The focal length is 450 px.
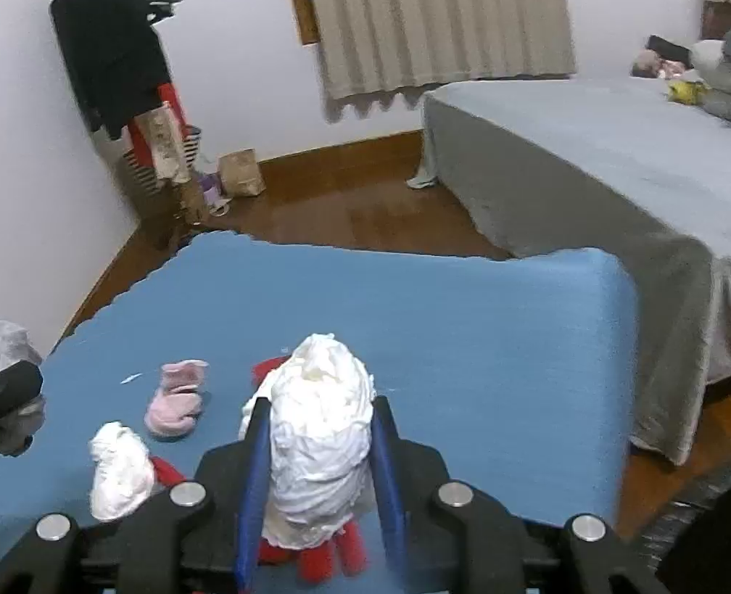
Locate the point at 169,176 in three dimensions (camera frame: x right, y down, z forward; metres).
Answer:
(-0.752, -0.473, 1.562)

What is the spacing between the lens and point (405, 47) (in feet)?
6.914

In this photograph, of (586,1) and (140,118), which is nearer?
(140,118)

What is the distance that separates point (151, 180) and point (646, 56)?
118.82 inches

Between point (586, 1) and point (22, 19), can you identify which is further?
point (586, 1)

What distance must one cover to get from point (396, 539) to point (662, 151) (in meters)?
1.127

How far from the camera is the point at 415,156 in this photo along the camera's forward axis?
2.434 m

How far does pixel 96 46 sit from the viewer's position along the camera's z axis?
1178 millimetres

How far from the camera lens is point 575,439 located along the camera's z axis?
0.268 metres

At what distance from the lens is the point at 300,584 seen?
213mm

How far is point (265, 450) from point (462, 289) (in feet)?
1.170

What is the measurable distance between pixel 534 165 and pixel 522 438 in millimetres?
976

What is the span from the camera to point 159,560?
57mm

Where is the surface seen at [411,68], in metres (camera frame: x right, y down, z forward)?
(0.271, -1.229, 2.173)

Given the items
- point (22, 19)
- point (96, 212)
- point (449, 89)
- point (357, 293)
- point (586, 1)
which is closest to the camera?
point (357, 293)

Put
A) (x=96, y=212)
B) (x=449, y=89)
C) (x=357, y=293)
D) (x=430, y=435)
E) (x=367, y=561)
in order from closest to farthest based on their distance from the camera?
(x=367, y=561) → (x=430, y=435) → (x=357, y=293) → (x=96, y=212) → (x=449, y=89)

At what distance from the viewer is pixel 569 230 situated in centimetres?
97.3

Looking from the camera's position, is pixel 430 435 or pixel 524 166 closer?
pixel 430 435

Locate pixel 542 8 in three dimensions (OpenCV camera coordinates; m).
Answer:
(1.064, -1.651, 2.023)

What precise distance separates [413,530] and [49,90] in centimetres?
174.3

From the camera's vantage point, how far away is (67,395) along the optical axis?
1.248 ft

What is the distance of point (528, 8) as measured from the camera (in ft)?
6.636

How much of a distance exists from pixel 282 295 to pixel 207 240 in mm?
260
